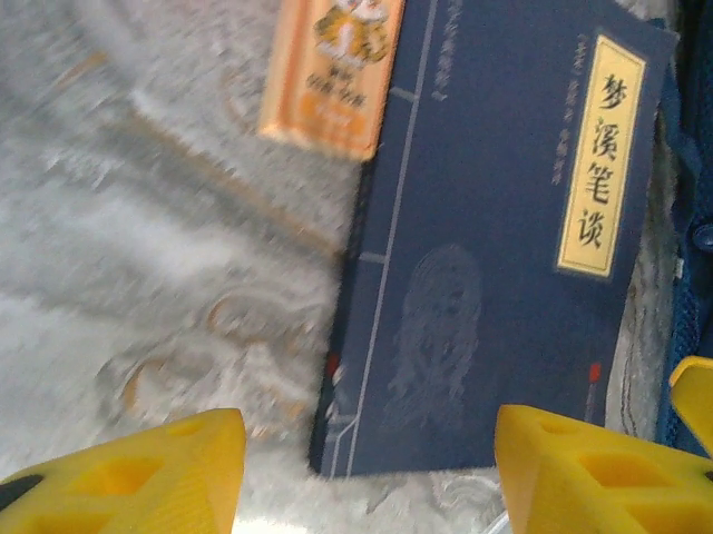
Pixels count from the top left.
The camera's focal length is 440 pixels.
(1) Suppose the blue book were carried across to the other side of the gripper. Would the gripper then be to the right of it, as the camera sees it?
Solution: yes
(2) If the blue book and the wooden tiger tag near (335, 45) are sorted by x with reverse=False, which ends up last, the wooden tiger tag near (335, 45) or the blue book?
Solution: the blue book
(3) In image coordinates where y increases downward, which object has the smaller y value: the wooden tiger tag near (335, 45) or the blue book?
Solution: the wooden tiger tag
